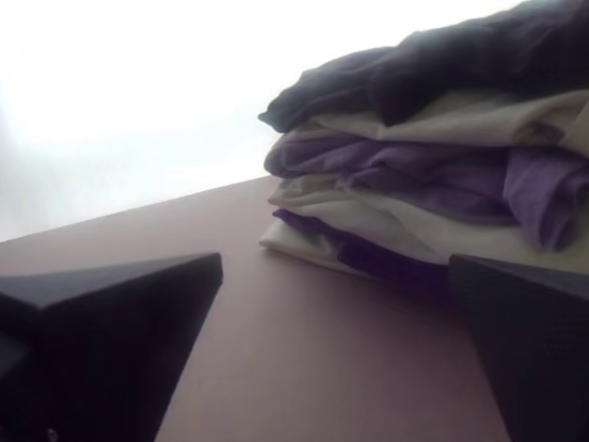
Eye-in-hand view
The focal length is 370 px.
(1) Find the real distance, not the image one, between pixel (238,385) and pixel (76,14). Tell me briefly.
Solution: My estimate is 0.73 meters.
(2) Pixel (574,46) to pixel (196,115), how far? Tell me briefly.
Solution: It's about 0.63 meters.
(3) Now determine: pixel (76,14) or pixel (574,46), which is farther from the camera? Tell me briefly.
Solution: Pixel (76,14) is further.
